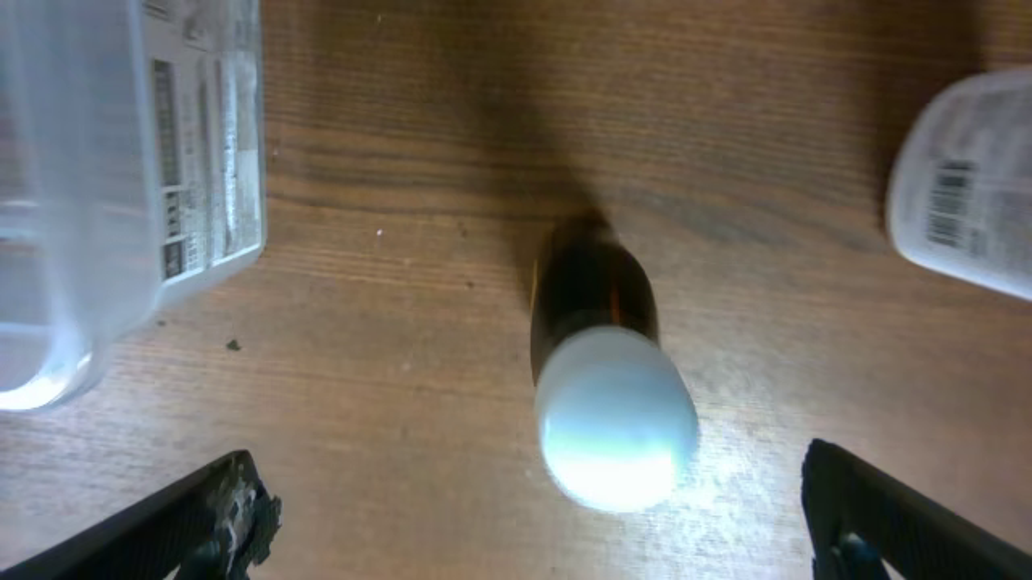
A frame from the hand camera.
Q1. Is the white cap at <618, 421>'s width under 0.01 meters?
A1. No

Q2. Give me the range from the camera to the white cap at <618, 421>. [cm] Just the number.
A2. 9.2

